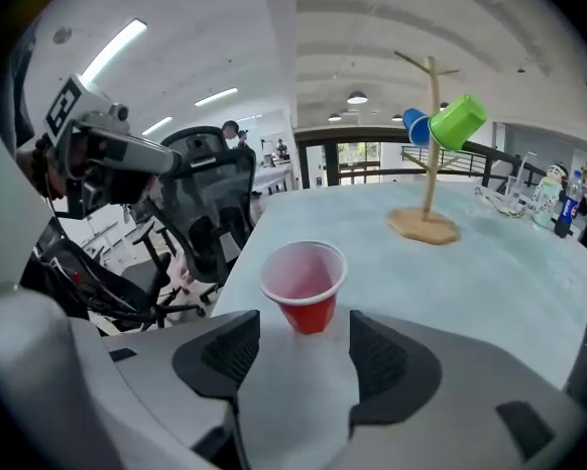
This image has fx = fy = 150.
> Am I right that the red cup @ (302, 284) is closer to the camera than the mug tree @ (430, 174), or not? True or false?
true
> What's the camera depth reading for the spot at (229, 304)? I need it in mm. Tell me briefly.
Close to 195mm.
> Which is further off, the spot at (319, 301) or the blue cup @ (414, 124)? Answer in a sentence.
The blue cup @ (414, 124) is farther.
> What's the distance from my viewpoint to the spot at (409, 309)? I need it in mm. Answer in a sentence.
I'd estimate 139mm.
